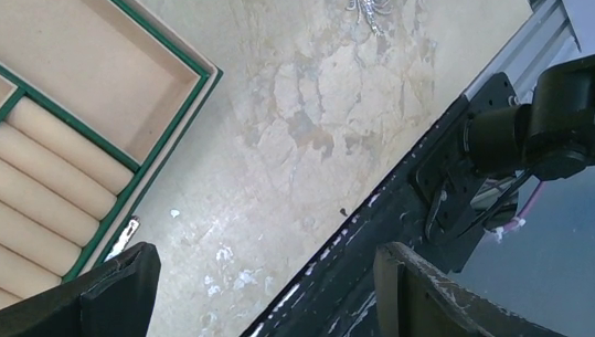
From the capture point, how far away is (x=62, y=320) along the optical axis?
0.279ft

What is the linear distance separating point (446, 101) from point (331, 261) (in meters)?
0.220

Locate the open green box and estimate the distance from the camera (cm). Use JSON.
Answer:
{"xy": [155, 27], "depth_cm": 25.5}

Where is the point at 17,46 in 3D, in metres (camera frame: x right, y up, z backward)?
(-0.137, 0.059, -0.231)

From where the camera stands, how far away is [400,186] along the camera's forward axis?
1.412ft

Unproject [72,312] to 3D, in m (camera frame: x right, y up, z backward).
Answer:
(-0.043, -0.027, -0.089)

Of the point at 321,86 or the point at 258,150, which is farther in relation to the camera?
the point at 321,86

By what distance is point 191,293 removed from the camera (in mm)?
313

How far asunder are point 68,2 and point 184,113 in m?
0.082

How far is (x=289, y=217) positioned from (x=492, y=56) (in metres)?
0.335

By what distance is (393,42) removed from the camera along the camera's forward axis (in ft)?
1.472

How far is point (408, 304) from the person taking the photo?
11.8 centimetres

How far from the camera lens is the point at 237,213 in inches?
13.32

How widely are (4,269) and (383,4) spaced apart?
37.3 cm

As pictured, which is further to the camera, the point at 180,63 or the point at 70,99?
the point at 180,63

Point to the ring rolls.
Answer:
(33,191)

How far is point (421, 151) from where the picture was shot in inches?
17.84

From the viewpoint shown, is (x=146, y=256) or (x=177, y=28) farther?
(x=177, y=28)

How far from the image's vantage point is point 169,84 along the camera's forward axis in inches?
10.84
